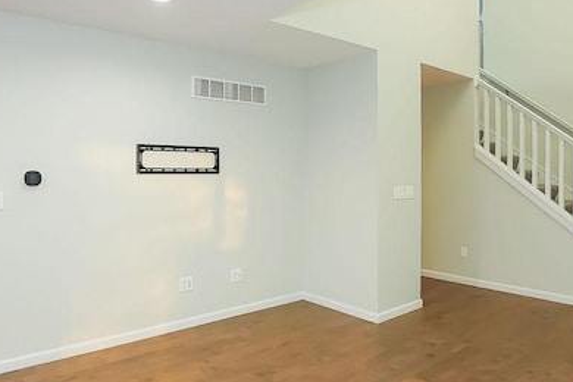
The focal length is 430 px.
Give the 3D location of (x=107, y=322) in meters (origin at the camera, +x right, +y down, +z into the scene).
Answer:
(-1.38, 1.02, 3.49)

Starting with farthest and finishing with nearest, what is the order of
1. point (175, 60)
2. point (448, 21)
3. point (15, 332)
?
point (448, 21) > point (175, 60) > point (15, 332)

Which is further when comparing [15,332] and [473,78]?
[473,78]

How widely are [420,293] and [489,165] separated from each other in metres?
1.66

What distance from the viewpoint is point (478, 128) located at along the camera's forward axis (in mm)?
5089

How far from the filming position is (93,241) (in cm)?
342

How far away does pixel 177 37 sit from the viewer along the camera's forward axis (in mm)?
3579

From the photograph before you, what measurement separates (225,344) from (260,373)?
1.99 feet

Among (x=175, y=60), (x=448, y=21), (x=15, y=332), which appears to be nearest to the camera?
(x=15, y=332)

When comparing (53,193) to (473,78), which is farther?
(473,78)

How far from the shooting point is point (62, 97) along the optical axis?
3270 millimetres

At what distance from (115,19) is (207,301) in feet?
8.04

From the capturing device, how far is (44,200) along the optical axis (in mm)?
3224

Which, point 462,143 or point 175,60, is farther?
point 462,143

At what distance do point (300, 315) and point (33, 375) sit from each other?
215cm

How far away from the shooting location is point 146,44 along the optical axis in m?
3.60

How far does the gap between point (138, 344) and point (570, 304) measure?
4077 millimetres

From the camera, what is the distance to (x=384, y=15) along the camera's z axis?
387 centimetres

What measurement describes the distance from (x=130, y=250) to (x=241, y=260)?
3.49 feet

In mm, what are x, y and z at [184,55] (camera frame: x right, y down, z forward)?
(-877, -1184, 3798)

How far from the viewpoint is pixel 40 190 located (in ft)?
10.5

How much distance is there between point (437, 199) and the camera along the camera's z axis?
5445 mm

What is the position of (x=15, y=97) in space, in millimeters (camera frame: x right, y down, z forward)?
(-1868, -649, 3098)
